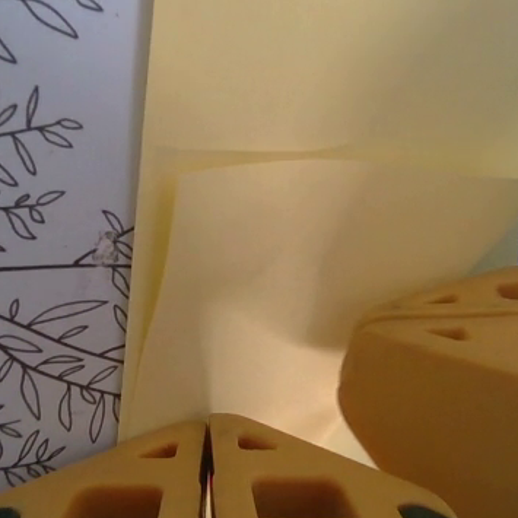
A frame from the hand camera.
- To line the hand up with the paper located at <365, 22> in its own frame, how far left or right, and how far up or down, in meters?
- 0.023 meters right and 0.063 meters up
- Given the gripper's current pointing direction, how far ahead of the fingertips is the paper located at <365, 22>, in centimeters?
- 1.9 centimeters
